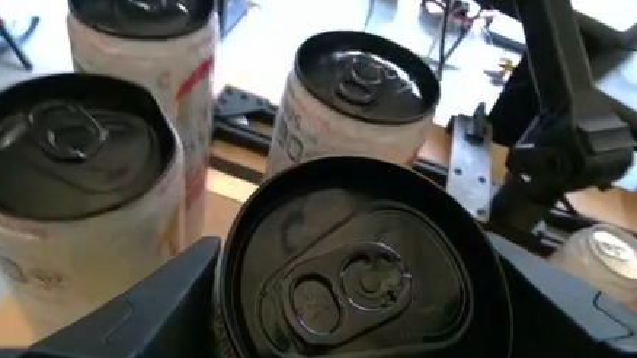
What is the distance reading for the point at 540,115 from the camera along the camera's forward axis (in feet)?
1.61

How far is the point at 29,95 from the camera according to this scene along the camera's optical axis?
120mm

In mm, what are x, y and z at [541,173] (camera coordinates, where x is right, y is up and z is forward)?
(218, 5, 474)

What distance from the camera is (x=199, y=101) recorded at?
7.41 inches

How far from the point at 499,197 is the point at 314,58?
16.95 inches

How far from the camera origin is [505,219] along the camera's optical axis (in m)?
0.53

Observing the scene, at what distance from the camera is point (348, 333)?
3.33 inches

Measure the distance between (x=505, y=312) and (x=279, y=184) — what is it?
1.86 inches

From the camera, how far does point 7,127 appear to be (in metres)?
0.11

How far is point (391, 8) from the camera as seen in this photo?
2.82m

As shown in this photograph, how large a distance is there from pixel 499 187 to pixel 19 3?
2.23 m

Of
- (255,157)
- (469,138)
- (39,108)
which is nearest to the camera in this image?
(39,108)

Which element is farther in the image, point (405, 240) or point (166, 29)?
point (166, 29)

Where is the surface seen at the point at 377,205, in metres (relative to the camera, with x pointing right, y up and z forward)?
(0.012, -0.006, 0.100)

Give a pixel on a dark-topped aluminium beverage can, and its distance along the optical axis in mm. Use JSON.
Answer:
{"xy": [359, 287], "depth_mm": 90}

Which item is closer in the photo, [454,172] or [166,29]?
[166,29]

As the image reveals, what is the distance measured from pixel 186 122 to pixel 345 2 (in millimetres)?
2756

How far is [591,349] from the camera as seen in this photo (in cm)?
6.1
